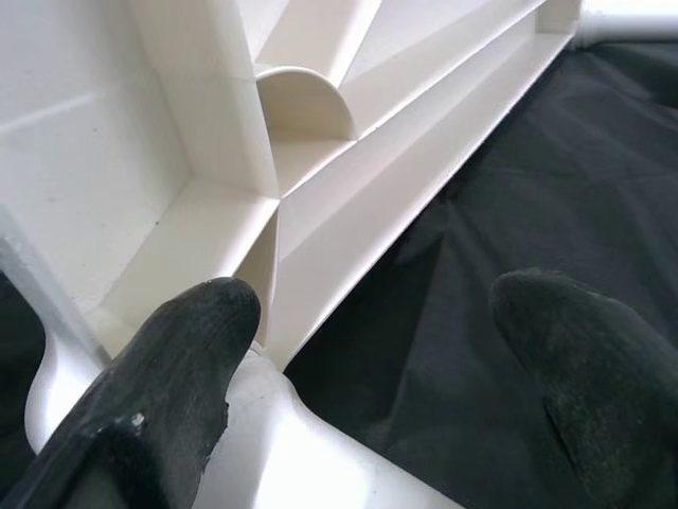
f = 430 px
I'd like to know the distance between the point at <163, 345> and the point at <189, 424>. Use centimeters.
That's roughly 1.3 centimeters.
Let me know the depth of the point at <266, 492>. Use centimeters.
9.2 centimeters.
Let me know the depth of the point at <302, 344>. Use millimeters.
Estimated at 150 millimeters.
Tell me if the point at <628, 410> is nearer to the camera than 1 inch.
no
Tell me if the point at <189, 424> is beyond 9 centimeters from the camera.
no
